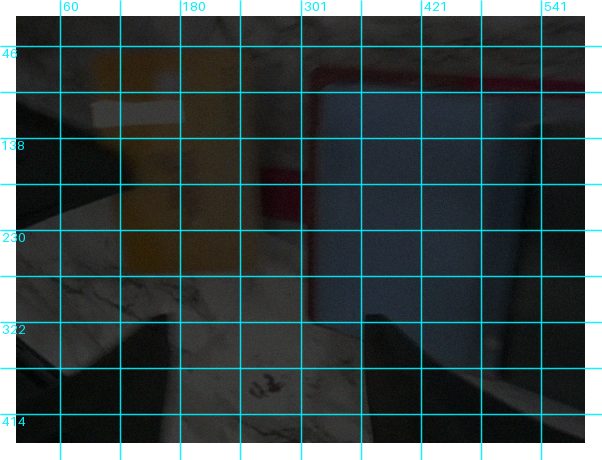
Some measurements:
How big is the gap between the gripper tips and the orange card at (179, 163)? 9.3cm, roughly.
